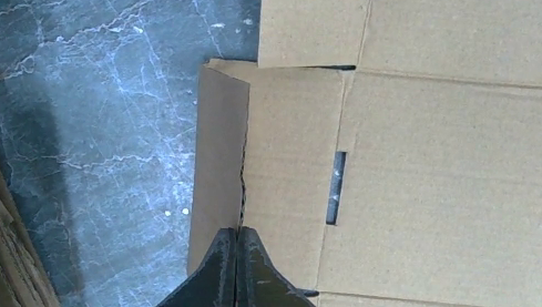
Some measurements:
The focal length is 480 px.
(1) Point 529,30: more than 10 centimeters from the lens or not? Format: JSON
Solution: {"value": true}
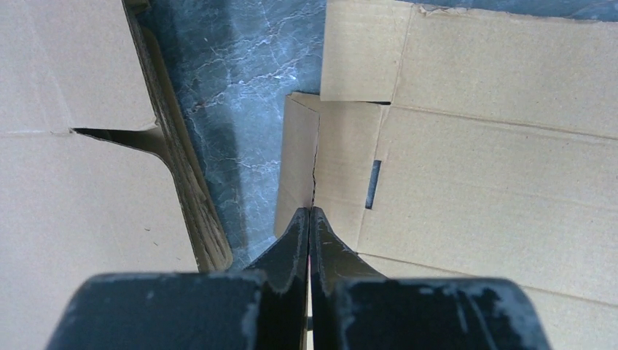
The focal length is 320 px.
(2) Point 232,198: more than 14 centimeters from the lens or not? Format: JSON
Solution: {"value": true}
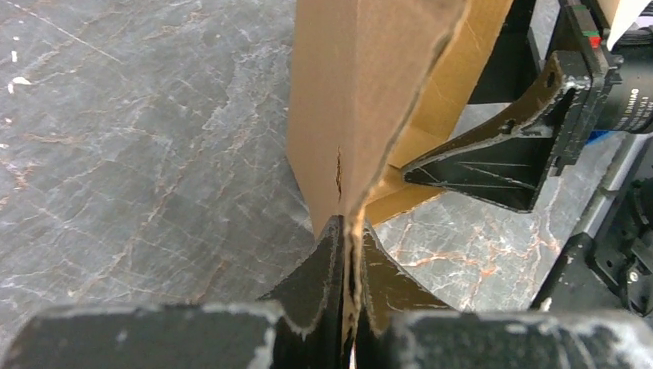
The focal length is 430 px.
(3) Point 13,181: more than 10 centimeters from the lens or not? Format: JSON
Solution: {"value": true}
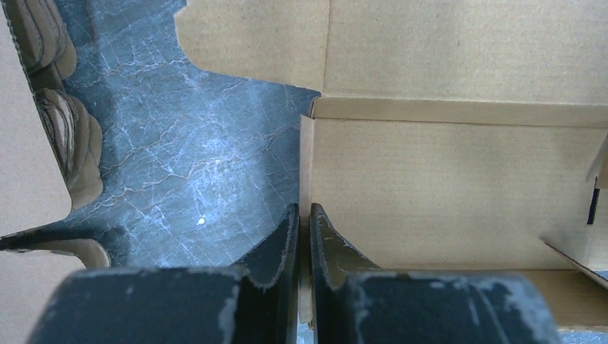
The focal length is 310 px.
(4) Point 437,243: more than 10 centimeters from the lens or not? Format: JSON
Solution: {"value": true}
